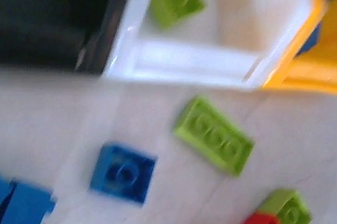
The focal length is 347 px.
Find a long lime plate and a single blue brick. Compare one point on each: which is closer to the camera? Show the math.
Long lime plate: at (213, 134), depth ≈ 26.0 cm
Single blue brick: at (123, 173), depth ≈ 21.3 cm
Depths: 21.3 < 26.0
Answer: single blue brick
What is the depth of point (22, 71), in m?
0.209
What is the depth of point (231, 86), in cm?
24.5
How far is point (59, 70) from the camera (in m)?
0.191
